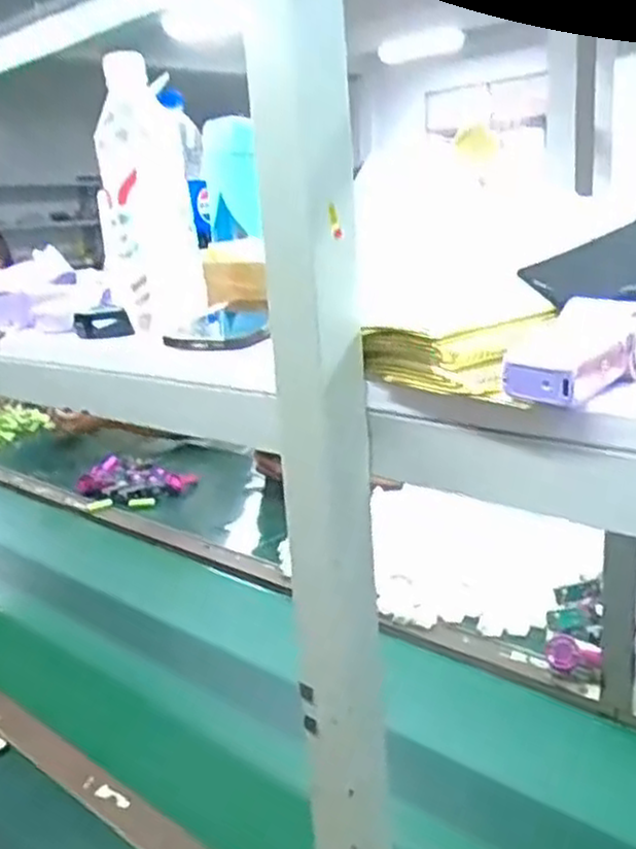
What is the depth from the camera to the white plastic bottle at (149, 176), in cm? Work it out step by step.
Edges: (118, 50), (164, 334)
Real span across the view: about 23.5 cm
Span in pixels = sqrt((164 - 118)^2 + (334 - 50)^2) = 288 px
Focal length: about 810 px
Distance from the camera = focal length * real span / span in pixels = 810 * 23.5 / 288 = 66.1 cm
